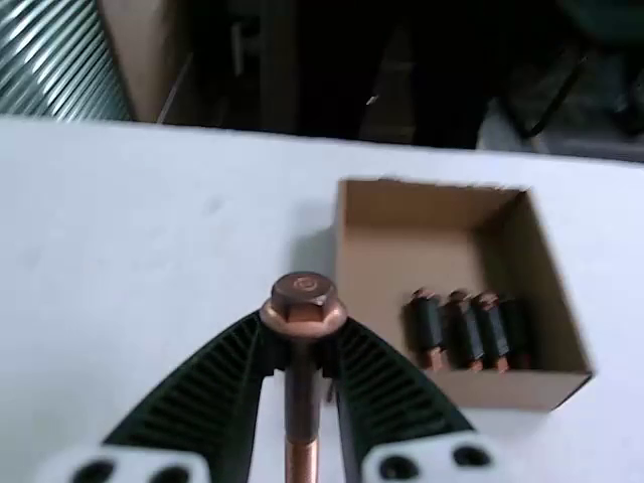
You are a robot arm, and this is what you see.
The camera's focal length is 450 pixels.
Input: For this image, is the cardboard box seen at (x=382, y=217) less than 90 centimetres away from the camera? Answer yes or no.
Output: Yes.
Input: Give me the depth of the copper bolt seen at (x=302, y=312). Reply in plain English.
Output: Its depth is about 11.5 centimetres.
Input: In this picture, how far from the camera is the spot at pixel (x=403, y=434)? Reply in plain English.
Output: 8.2 centimetres, roughly.
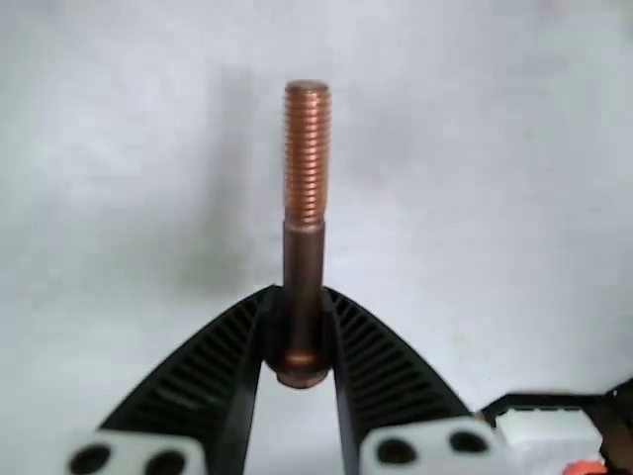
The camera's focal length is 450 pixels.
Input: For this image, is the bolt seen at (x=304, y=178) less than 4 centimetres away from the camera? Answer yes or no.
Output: No.
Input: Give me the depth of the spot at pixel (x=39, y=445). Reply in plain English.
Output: Its depth is about 19.0 centimetres.
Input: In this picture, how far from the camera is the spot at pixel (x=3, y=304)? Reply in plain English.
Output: 14.2 centimetres, roughly.
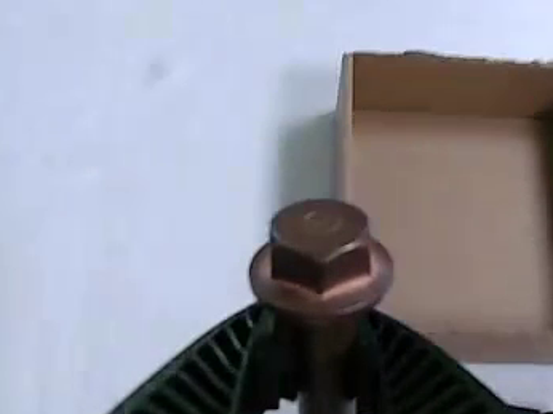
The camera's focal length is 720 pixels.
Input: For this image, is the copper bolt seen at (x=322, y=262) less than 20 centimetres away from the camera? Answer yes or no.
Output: Yes.
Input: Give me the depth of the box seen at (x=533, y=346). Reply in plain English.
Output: Its depth is about 35.3 centimetres.
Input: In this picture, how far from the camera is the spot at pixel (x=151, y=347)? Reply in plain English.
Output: 38.0 centimetres, roughly.
